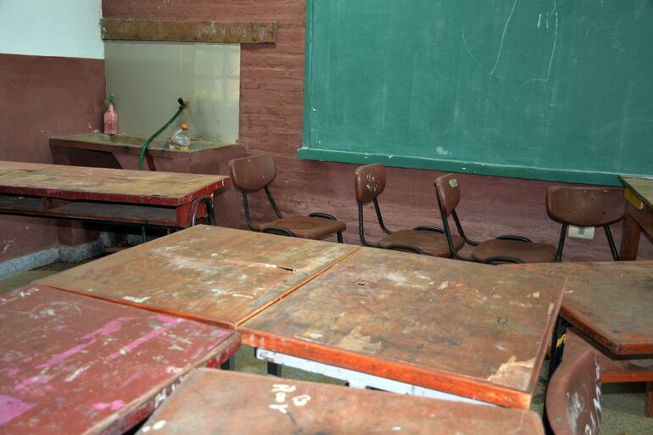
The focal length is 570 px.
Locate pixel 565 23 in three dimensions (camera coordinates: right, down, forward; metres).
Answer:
(1.37, -1.11, 3.29)

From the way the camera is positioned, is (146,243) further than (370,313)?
Yes

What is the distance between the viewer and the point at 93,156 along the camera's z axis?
4328 millimetres

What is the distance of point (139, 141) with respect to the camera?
446 cm

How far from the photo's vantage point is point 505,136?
353cm

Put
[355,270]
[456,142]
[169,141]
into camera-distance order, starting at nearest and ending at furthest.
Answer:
[355,270] → [456,142] → [169,141]

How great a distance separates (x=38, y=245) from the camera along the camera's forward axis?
409 cm

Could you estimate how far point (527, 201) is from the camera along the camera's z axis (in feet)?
11.7

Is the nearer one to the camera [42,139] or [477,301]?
[477,301]

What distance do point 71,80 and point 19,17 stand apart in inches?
21.7

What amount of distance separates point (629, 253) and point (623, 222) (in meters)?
0.23

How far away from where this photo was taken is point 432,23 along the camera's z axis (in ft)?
11.7

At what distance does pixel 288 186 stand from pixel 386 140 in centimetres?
82

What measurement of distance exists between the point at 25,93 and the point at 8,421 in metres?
3.54

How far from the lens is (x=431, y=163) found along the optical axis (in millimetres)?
3711

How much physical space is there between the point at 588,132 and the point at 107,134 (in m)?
3.45

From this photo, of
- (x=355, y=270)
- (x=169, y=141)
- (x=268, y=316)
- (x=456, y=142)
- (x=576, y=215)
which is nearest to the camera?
(x=268, y=316)

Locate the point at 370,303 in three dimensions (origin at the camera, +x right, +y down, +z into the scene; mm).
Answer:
(107, 212, 1407)

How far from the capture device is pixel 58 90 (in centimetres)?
410

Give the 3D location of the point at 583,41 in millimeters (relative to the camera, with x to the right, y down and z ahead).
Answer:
(1465, -1002, 3273)

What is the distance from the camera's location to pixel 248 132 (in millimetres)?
4238

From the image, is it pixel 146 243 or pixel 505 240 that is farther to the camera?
pixel 505 240

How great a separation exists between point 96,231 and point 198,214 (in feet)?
5.91
